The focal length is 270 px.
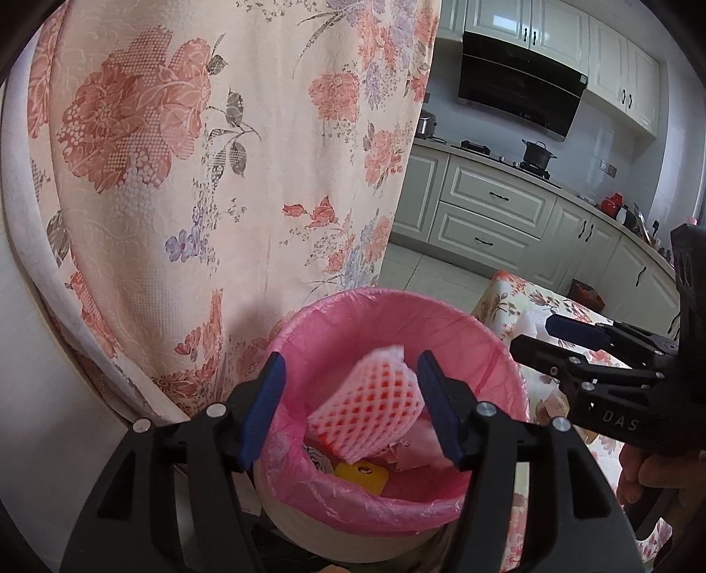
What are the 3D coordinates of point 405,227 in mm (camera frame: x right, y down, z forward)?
(379, -436, 1836)

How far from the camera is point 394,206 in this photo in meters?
0.639

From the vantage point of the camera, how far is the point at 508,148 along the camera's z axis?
1627 mm

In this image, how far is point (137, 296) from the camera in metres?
0.129

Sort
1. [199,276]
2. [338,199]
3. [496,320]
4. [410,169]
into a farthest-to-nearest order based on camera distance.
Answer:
[410,169]
[496,320]
[338,199]
[199,276]

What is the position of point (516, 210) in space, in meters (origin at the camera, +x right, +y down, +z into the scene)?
(1.038, -0.501, 1.427)

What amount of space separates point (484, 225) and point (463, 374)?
1556mm

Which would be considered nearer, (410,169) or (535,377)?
(535,377)

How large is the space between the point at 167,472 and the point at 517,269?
6.416 feet

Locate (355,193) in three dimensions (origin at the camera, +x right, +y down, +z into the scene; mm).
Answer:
(8, -157, 422)

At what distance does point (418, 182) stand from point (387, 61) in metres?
1.395

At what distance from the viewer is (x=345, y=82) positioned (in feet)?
0.811

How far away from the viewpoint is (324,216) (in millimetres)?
350

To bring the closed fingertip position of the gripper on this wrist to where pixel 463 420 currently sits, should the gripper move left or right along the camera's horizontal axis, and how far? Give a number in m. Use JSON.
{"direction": "right", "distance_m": 0.035}

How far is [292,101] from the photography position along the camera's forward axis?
8.63 inches

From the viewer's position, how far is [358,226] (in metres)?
0.493

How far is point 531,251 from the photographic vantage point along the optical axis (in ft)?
4.912

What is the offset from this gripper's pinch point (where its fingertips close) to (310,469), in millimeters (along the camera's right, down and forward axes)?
(-24, 71, 5)

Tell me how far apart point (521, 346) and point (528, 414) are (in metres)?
0.092

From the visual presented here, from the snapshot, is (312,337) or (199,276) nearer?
(199,276)

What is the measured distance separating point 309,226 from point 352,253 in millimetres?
171

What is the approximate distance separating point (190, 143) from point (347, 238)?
340 mm

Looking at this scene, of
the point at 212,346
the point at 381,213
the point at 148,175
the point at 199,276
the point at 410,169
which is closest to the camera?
the point at 148,175

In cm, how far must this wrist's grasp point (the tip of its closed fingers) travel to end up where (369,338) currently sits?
20.7

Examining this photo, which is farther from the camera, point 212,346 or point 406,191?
point 406,191

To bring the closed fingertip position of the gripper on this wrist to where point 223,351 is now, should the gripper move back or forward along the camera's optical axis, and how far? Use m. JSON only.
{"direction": "forward", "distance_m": 0.092}

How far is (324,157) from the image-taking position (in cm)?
29.6
